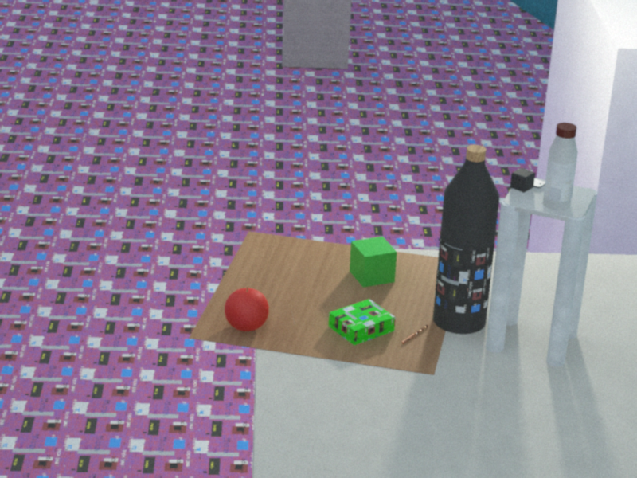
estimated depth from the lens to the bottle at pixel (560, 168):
7.2 ft.
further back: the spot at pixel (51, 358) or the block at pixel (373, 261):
The spot at pixel (51, 358).
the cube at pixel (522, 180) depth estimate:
7.4 ft.
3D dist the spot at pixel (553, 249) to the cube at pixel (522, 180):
6.1 ft.
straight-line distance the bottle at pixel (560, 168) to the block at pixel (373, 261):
1.4 ft.
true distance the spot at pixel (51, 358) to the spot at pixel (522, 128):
7.3 ft.
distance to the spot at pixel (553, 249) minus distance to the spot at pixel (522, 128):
-4.5 ft.
